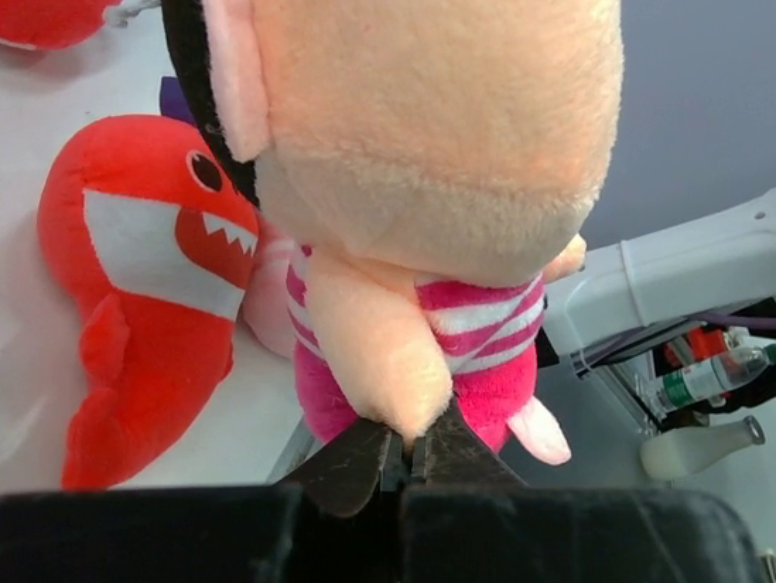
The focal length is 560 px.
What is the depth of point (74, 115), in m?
0.356
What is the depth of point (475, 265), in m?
0.117
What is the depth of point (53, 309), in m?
0.298
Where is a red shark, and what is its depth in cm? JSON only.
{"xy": [147, 234], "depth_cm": 26.4}
